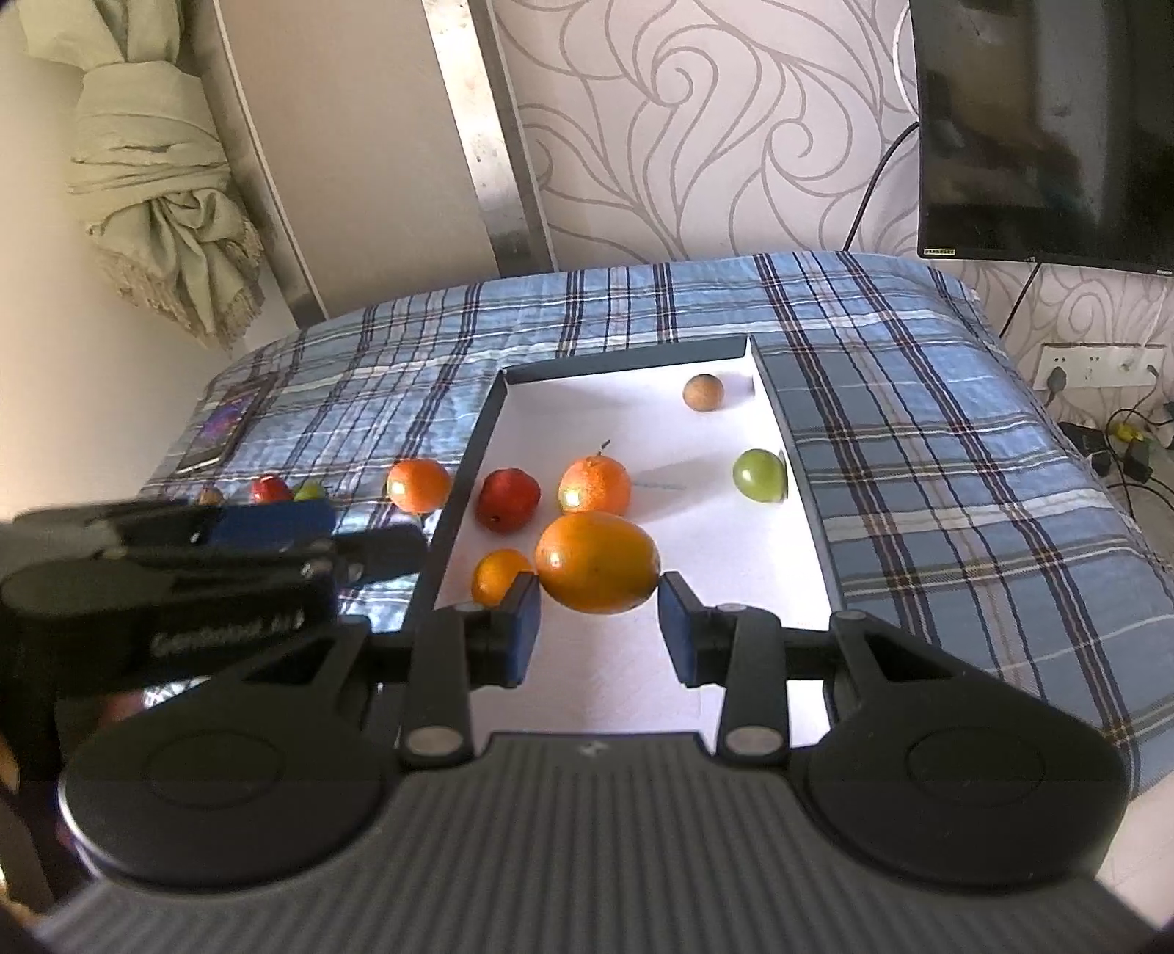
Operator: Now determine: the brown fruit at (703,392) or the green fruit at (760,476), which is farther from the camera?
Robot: brown fruit
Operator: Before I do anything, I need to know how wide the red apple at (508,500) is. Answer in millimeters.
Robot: 32
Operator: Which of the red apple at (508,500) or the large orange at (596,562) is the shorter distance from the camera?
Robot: large orange
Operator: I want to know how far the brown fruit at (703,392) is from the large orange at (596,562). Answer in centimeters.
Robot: 22.2
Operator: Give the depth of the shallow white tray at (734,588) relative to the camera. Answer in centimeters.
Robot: 24.2
